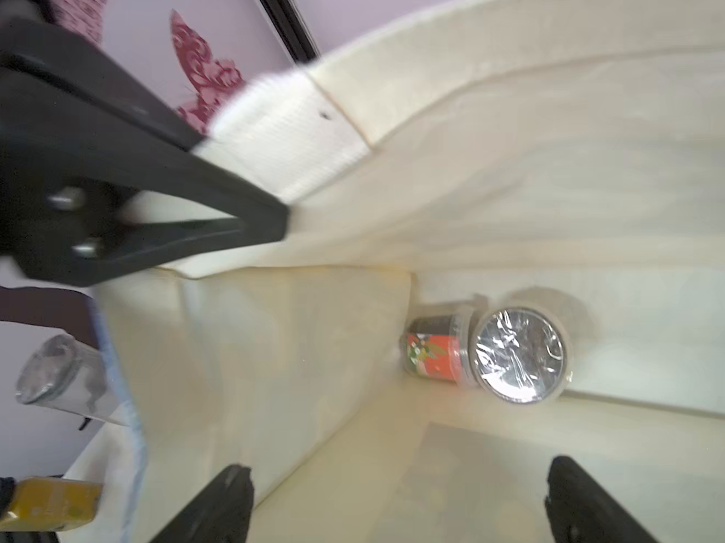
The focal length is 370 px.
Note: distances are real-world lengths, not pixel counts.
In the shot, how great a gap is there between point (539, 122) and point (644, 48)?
0.033 m

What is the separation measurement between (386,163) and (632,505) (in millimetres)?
271

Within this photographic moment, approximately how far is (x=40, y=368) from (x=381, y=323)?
0.373 meters

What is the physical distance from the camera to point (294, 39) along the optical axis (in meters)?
0.636

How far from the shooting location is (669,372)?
0.278 m

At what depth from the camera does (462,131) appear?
118mm

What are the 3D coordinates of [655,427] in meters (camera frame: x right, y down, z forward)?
(0.234, 0.116, 0.268)

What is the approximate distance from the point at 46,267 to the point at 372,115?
124 millimetres

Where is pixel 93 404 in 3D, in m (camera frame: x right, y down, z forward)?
(-0.301, 0.142, 0.452)

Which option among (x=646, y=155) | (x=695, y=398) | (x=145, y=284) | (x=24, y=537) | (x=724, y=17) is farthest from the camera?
(x=24, y=537)

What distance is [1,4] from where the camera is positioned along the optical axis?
129 mm

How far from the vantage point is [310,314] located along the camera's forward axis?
0.250 metres

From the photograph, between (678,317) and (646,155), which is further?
(678,317)

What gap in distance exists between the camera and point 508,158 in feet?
0.430

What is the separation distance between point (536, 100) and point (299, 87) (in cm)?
6.9

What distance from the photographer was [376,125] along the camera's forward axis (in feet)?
0.376

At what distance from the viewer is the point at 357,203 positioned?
0.500 ft

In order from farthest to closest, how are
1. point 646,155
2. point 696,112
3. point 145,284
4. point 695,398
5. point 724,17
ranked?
point 695,398 > point 145,284 > point 646,155 > point 696,112 > point 724,17

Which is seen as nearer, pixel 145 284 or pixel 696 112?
pixel 696 112

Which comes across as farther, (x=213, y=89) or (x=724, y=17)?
(x=213, y=89)

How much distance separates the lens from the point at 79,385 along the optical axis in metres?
0.433

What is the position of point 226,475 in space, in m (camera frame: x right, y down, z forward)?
(-0.031, 0.045, 0.090)

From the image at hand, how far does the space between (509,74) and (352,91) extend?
0.043 meters
